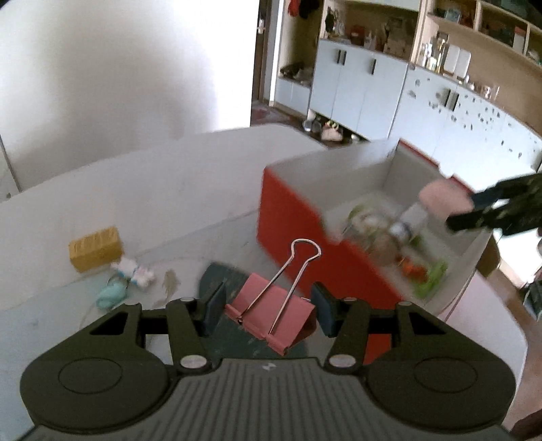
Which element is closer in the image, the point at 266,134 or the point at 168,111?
the point at 266,134

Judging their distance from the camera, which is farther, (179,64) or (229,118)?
(229,118)

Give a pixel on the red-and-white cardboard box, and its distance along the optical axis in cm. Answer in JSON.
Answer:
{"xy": [339, 190], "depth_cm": 35.9}

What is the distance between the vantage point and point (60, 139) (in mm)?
766

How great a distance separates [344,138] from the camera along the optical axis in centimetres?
229.1

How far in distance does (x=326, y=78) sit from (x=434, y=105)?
1098 millimetres

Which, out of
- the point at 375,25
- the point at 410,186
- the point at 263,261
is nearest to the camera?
the point at 263,261

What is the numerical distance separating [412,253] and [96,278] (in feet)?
1.386

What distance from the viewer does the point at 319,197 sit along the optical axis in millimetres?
339

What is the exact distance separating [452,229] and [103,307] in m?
0.360

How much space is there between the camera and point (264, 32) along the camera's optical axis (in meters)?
2.328

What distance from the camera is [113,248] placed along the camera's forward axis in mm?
261

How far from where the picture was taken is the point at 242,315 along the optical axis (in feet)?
0.463

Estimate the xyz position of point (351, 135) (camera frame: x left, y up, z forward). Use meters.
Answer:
(-0.767, 0.836, 2.170)

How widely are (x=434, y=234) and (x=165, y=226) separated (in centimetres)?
41.9

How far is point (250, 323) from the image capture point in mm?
138

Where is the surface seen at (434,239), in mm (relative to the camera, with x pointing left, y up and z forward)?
(-272, -22, 353)

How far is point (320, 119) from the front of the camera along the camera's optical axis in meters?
2.459
